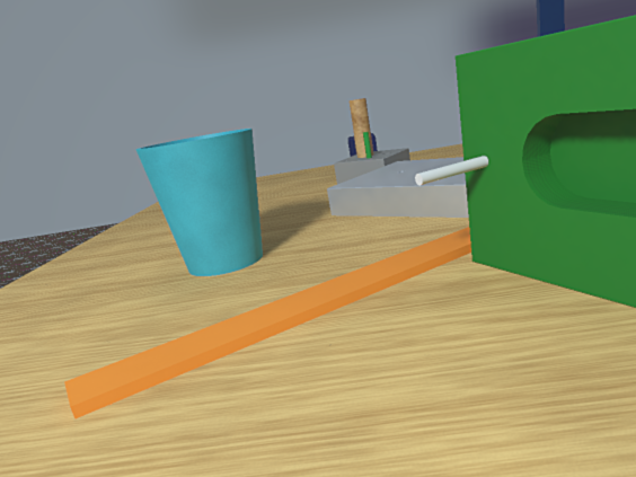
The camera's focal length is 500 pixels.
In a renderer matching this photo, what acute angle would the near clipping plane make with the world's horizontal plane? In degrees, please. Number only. 75
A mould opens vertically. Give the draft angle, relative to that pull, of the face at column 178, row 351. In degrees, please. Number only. 90
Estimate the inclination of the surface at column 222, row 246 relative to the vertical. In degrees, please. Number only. 7
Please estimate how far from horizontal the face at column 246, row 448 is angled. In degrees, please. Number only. 0
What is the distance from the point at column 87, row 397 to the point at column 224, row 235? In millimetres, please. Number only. 145
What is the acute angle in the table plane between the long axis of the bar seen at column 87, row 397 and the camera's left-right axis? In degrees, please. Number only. 31
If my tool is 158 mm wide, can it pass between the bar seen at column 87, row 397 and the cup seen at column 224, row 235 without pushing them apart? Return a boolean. false
